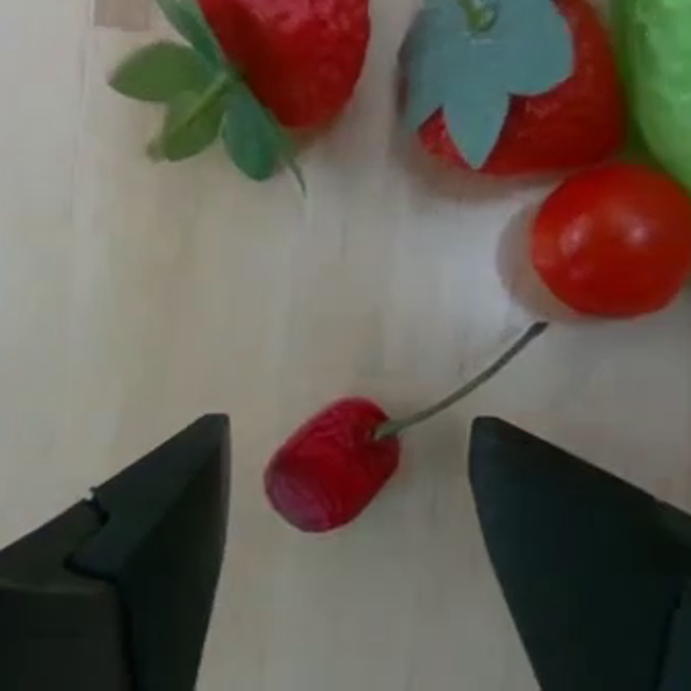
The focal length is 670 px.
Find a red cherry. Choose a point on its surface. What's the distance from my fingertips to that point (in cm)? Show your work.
Where the fingertips would meet: at (353, 443), depth ~ 11.0 cm
Red cherry: at (332, 461), depth ~ 11.1 cm
Forward = object depth - fingertip depth = 11.1 - 11.0 = 0.1 cm
Right of the fingertips ~ -0.3 cm
Down from the fingertips ~ 0.3 cm
Distance = sqrt(forward**2 + right**2 + down**2) = sqrt(0.1**2 + (-0.3)**2 + 0.3**2) = 0.4 cm
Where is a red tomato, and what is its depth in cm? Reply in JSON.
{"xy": [615, 241], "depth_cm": 10.3}
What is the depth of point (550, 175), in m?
0.122
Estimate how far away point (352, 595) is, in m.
0.126
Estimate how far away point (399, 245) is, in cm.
12.6
